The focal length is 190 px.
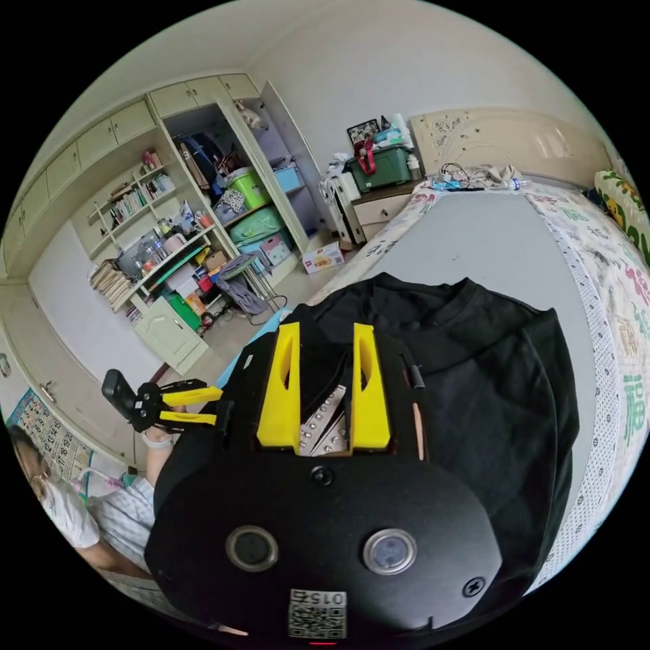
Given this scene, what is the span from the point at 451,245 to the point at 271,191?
6.453 ft

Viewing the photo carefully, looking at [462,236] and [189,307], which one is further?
[189,307]

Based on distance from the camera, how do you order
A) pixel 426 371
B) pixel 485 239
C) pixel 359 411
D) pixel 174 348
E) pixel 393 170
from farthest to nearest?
pixel 174 348 → pixel 393 170 → pixel 485 239 → pixel 426 371 → pixel 359 411

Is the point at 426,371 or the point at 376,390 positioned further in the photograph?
the point at 426,371

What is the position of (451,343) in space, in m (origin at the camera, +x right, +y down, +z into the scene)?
(0.164, 0.019, 0.217)

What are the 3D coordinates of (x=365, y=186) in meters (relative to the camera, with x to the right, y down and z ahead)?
(0.374, -1.326, 1.471)

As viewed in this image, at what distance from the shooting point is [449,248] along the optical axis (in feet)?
1.280

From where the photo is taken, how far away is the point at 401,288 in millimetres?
341

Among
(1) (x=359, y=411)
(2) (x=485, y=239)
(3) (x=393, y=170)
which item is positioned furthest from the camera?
(3) (x=393, y=170)

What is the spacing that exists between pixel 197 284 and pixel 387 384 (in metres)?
2.305

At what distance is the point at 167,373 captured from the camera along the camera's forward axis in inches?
71.46

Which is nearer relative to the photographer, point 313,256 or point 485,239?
point 485,239

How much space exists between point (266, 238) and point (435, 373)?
2275 millimetres

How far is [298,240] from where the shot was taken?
203.8cm

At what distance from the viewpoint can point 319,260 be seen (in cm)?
184.9

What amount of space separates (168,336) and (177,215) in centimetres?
141.5

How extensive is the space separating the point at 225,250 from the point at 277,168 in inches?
52.19

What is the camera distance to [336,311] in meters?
0.378

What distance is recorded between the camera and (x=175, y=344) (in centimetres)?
150.5

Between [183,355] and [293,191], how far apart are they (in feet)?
7.791

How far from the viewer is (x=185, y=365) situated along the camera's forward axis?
5.322 ft

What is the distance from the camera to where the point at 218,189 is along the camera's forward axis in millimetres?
1517

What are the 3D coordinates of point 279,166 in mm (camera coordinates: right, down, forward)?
(-603, -2095, 1906)
